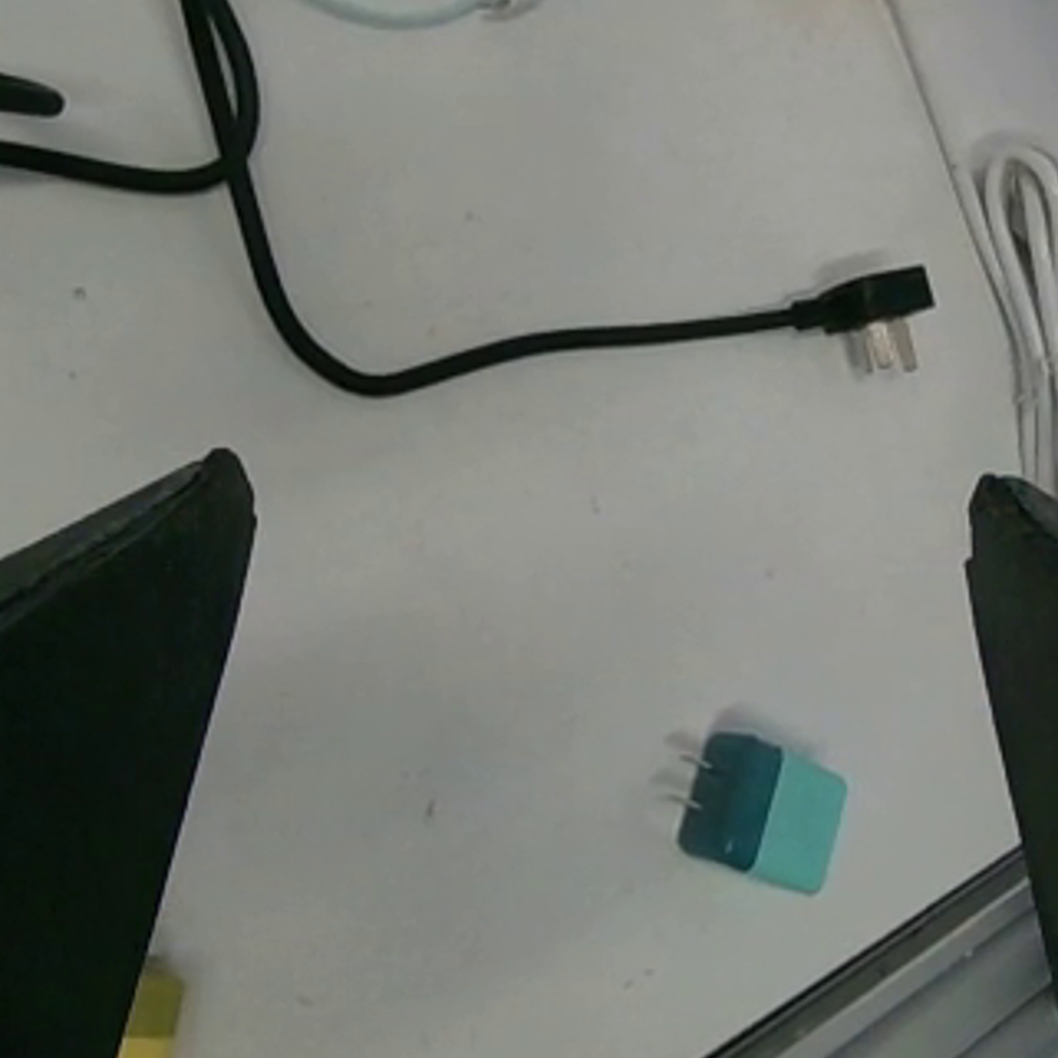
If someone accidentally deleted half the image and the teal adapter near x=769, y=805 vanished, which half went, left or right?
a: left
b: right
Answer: b
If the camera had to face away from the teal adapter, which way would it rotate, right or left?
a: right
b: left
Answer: b
